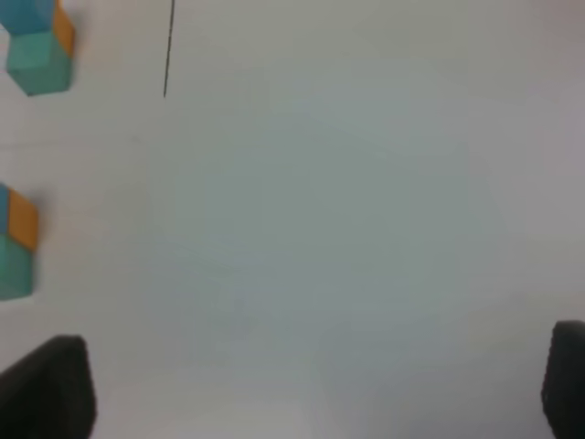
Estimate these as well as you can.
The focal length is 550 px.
**Question:** I'm teleoperating. How do I nudge the gripper in its own frame to get to the teal-green cube at pixel [37, 63], in centimeters? Answer in a sentence.
**Answer:** In the end effector's own frame, reaching the teal-green cube at pixel [37, 63] takes a move of 21.4 cm to the left, 2.0 cm up and 38.1 cm forward.

